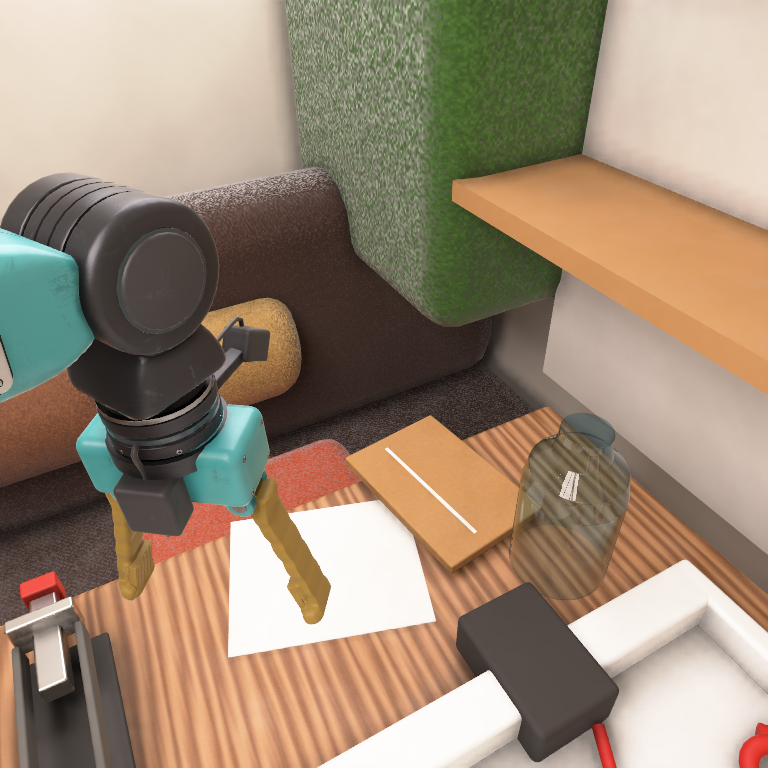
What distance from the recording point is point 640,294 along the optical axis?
654mm

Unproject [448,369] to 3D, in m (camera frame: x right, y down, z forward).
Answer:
(0.164, -0.037, 1.607)

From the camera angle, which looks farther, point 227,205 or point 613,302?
point 227,205

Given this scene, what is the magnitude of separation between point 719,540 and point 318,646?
0.885 meters

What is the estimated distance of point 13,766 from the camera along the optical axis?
57.4 centimetres

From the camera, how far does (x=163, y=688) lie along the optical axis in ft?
2.059

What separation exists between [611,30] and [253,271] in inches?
27.51

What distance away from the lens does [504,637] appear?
23.42 inches

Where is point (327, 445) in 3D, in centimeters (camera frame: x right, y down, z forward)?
(-11.3, 12.3, 125.9)

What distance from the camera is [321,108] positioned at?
1182 millimetres

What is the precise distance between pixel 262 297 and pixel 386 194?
1.087 ft

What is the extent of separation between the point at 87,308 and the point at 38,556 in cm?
117.6

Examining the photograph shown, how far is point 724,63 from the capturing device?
0.735m

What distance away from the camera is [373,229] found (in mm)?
1143

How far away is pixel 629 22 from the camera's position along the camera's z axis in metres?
0.830

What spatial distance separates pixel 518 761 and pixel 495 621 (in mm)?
116

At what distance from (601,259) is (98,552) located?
1.070 meters

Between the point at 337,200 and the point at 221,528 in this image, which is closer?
the point at 221,528

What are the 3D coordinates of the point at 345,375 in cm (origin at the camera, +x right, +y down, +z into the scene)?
(-8.8, -1.9, 144.1)

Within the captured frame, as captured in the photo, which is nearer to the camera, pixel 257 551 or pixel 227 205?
pixel 257 551

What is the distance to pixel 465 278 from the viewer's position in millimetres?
1005

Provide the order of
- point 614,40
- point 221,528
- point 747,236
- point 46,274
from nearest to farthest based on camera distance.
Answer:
point 46,274 < point 747,236 < point 614,40 < point 221,528

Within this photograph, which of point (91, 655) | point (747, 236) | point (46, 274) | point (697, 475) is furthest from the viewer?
point (697, 475)
